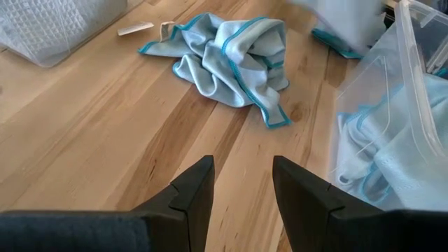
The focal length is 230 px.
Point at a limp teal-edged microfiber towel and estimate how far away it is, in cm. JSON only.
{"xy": [231, 51], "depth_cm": 28.1}
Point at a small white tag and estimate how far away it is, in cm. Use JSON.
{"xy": [145, 25], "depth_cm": 33.2}
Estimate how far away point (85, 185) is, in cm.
22.2
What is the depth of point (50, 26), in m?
0.247
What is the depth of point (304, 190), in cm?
7.3
